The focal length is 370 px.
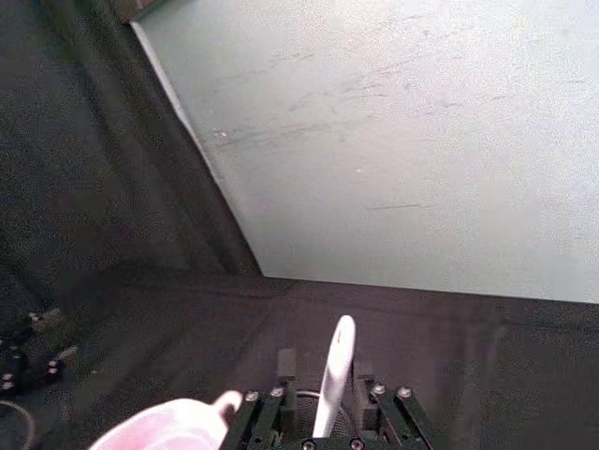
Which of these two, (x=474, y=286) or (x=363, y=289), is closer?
(x=363, y=289)

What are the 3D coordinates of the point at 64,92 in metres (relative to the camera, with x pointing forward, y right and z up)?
(0.788, -0.507, 0.288)

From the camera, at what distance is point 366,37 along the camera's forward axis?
1.993 feet

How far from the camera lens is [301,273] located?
1036 millimetres

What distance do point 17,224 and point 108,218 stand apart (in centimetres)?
17.9

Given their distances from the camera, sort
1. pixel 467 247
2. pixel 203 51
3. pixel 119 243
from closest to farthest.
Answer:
pixel 467 247 < pixel 203 51 < pixel 119 243

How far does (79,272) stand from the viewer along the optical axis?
2.875 ft

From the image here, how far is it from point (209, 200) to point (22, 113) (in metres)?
0.430

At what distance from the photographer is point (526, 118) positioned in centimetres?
55.7

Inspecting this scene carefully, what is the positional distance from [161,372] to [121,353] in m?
0.113

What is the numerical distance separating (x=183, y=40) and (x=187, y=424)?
761 mm

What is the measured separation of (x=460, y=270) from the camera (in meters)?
0.773

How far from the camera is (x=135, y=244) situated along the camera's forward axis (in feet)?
3.095

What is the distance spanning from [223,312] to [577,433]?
43.0 cm

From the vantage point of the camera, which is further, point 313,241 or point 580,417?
point 313,241

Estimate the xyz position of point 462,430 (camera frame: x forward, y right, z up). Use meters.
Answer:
(0.294, 0.132, -0.165)

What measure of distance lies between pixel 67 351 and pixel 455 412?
0.411 meters

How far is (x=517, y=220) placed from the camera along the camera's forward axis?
2.141 ft

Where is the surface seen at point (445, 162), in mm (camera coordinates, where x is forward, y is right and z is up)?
(658, 262, 113)

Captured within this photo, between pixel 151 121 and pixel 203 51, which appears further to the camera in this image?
pixel 151 121

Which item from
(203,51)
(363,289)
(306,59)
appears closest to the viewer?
(363,289)

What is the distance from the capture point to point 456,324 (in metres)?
0.380

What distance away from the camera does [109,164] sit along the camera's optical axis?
0.867 meters
